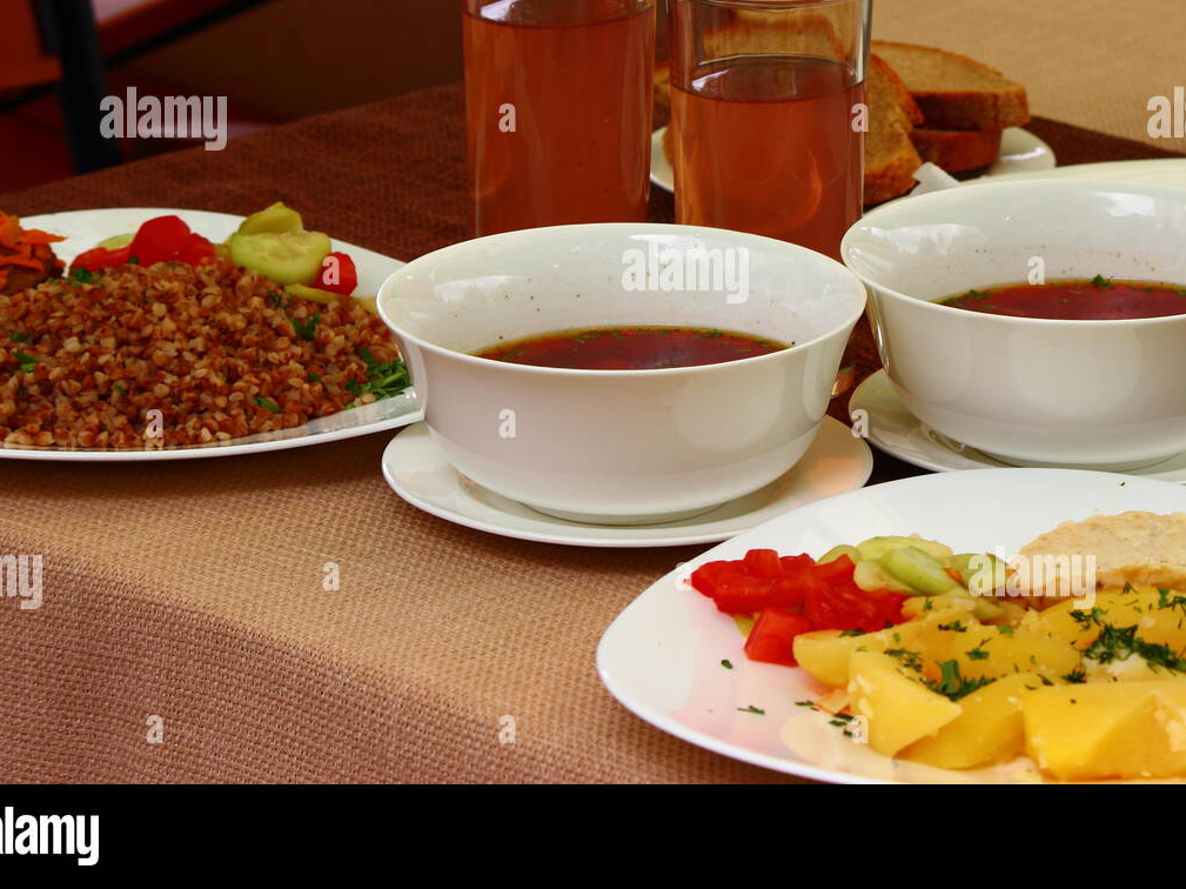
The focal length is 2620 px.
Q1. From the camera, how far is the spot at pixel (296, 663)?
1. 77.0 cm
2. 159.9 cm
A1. 1

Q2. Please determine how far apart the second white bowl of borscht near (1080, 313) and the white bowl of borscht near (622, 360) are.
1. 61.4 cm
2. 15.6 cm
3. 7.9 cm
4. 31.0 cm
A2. 2

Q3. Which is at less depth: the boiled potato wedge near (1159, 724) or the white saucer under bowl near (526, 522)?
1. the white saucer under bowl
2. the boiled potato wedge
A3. 2

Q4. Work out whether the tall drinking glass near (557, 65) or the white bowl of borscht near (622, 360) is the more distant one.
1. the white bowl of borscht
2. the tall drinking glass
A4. 2

